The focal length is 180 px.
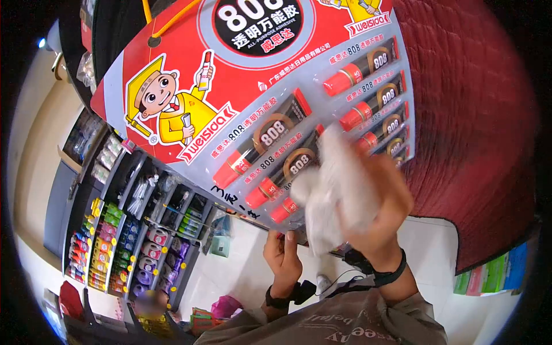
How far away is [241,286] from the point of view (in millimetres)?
1525

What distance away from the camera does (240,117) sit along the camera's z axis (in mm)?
135

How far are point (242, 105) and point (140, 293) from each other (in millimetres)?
2520

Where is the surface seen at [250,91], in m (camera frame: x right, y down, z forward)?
(-0.021, -0.067, 0.126)

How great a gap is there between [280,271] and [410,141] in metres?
0.292

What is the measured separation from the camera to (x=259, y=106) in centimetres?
13.6

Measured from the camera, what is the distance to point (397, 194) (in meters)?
0.124

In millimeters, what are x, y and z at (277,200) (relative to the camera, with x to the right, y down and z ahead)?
(0, 27, 205)

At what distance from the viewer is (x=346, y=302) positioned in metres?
0.303

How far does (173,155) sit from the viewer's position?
0.418 ft

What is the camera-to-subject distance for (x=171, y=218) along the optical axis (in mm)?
2020

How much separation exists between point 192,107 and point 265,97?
5.8 centimetres

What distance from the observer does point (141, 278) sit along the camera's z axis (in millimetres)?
1378

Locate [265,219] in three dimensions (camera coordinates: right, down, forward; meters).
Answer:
(-0.014, 0.051, 0.210)

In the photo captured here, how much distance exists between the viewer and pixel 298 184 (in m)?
0.171
